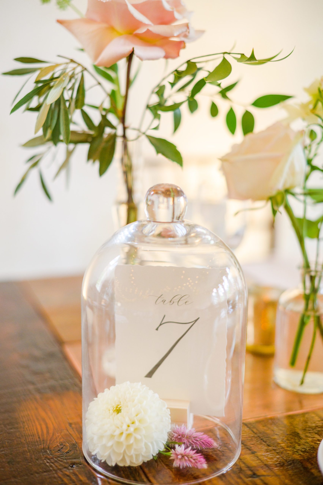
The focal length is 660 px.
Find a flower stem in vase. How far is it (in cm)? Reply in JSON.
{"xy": [126, 153], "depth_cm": 73.8}
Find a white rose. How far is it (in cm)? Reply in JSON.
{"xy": [264, 164], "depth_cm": 67.1}
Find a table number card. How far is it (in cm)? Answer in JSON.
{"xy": [173, 333], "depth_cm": 59.0}
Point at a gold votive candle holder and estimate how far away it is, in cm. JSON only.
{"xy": [262, 319], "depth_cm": 81.4}
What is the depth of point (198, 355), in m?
0.592
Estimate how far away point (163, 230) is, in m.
0.589
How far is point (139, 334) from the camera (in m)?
0.595
